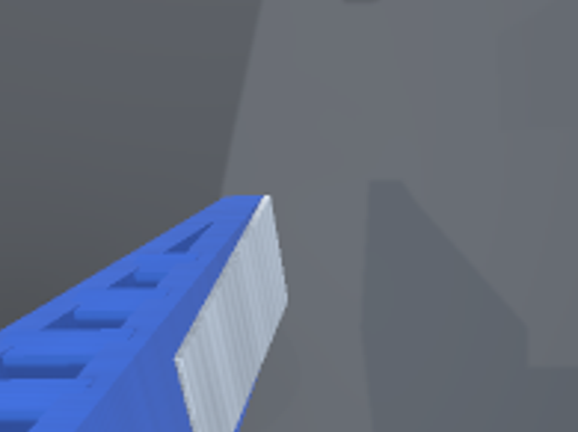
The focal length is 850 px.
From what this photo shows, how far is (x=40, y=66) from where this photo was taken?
0.505ft

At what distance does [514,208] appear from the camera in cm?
14.7

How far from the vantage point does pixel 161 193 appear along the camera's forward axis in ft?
0.530

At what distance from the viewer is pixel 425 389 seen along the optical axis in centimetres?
17.2
